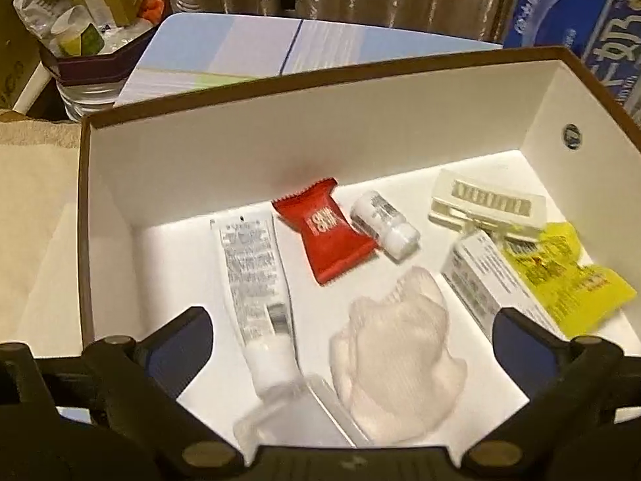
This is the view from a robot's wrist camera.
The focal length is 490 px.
[request] I need the width of the crumpled white sock seen at (399, 363). (Unit: cm) A rough figure will do. Number only.
[reply] 7
[request] Give me the range from the camera to the flat white carton seen at (487, 287). (Unit: cm) A rough figure will do. Number only.
[reply] 30
[request] Depth reading at the yellow packet seen at (570, 278)? (Unit: cm) A rough figure will do. Number only.
[reply] 33
